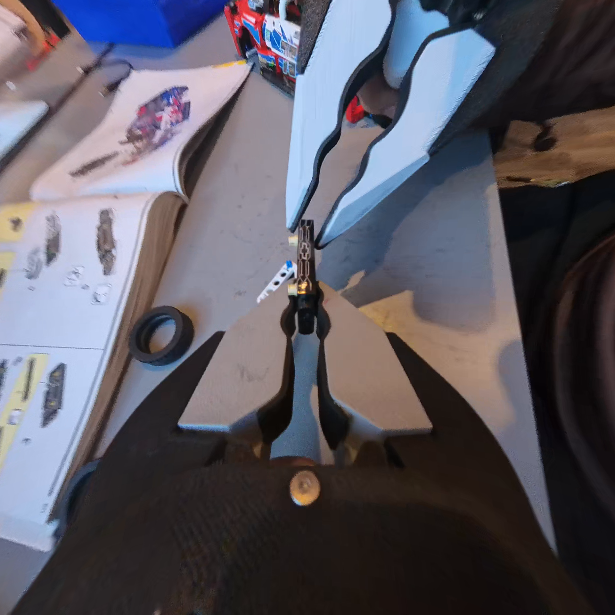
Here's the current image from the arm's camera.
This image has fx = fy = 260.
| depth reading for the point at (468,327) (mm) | 159 |
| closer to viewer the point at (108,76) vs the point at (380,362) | point at (380,362) |
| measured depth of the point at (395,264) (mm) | 186 |
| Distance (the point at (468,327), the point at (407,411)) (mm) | 117 |
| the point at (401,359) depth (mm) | 84 |
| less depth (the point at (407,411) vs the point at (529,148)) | point at (407,411) |
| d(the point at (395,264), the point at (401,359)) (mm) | 117 |
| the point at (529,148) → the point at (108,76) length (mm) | 1414 |
